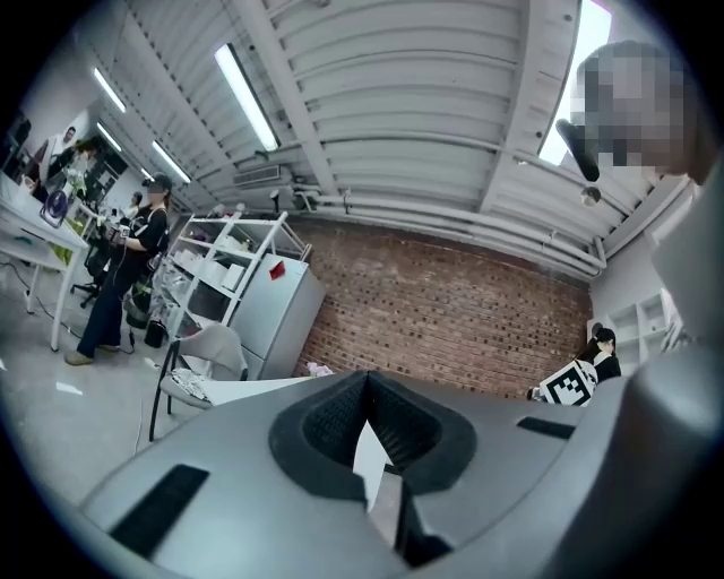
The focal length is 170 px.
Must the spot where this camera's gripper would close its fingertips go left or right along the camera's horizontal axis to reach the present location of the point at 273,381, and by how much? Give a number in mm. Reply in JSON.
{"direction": "left", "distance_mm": 463}

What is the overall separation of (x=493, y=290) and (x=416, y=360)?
1169 millimetres

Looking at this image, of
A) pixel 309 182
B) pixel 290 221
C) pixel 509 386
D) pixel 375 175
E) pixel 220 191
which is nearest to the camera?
pixel 509 386

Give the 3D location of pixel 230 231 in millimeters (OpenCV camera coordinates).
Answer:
(-1872, -763, 1951)

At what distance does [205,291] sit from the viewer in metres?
1.597

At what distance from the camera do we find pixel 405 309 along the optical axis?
5.748 ft

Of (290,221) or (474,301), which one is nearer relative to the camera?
(474,301)

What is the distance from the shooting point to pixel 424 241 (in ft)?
6.692

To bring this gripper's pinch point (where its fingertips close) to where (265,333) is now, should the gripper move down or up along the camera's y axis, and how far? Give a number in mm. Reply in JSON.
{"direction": "down", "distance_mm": 324}

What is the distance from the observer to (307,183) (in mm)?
2301

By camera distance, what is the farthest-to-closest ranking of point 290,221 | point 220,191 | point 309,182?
point 220,191 > point 290,221 > point 309,182

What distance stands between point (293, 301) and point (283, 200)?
74.63 inches

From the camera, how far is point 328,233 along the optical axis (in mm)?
2348

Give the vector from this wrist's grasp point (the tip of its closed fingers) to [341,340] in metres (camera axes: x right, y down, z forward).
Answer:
(-0.259, 0.523, 1.617)

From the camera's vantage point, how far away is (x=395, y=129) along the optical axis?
131.4cm

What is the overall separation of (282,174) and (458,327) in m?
2.913

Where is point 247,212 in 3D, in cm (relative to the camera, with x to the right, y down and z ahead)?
(-181.2, -114.2, 220.2)

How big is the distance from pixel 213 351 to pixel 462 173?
2774 millimetres

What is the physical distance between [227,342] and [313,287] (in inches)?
34.50

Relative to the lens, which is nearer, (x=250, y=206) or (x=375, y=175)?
(x=375, y=175)

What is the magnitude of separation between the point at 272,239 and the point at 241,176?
5.876 feet

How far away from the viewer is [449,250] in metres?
1.935

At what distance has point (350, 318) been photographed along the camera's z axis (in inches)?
71.21

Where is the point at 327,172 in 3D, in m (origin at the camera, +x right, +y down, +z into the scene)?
(-0.498, -1.510, 1.994)

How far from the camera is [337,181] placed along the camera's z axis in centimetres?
219.8

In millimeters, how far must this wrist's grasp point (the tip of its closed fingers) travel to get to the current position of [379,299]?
1739

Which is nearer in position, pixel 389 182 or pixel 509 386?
pixel 509 386
